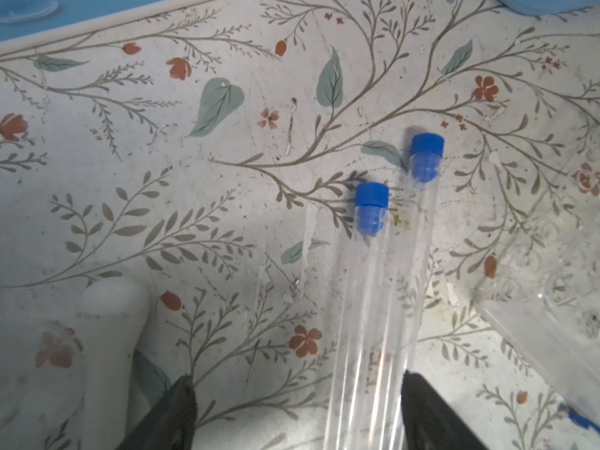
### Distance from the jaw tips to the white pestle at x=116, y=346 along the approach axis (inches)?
About 0.8 in.

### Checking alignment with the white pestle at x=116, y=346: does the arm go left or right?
Left.

